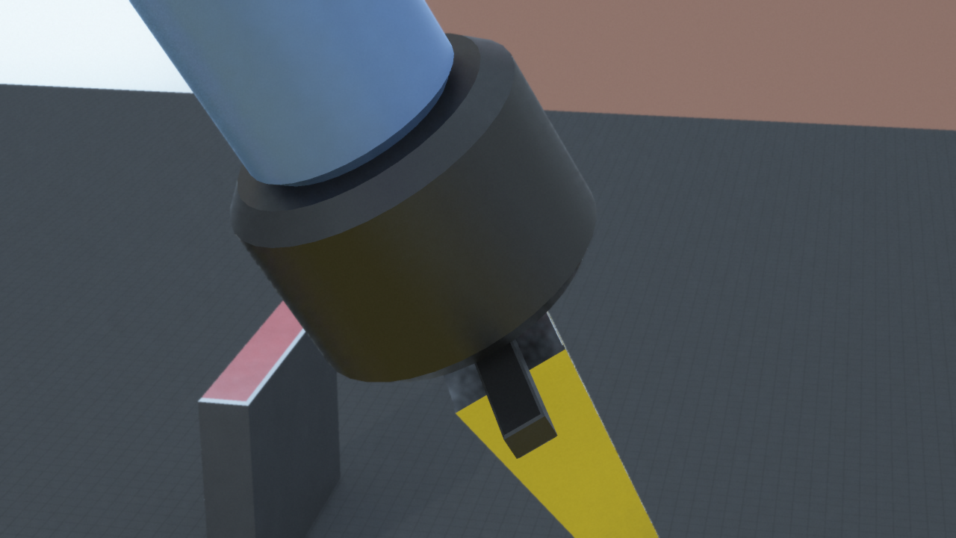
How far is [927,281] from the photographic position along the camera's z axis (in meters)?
3.659

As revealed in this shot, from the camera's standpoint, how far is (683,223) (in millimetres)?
4011

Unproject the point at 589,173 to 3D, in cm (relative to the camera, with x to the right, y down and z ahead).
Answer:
(27.2, -23.2, 435.9)

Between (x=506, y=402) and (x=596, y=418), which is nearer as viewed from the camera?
(x=506, y=402)

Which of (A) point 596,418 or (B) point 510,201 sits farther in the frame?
(A) point 596,418

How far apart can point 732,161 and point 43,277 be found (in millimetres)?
1728

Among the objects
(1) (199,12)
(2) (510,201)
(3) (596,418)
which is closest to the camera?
(1) (199,12)

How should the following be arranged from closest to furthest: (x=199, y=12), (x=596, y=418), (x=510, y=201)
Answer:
(x=199, y=12), (x=510, y=201), (x=596, y=418)

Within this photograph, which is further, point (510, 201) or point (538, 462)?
point (538, 462)

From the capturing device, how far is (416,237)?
1.066 ft

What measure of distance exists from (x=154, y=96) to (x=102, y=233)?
1.180 m

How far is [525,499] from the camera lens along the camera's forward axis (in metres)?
2.783

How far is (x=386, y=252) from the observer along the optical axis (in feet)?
1.069

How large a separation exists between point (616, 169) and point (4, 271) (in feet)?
4.921

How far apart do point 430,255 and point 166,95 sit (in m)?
4.856

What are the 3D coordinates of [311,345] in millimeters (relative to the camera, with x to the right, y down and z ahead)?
(-246, 113, 2633)

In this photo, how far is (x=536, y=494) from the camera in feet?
1.208

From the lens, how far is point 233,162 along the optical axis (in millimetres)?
4465

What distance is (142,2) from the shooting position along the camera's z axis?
316mm

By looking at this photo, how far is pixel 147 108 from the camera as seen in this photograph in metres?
4.945

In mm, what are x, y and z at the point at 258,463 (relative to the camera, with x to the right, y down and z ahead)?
(-298, 263, 2420)

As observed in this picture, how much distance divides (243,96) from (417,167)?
34 millimetres

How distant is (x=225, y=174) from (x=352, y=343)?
13.388 feet
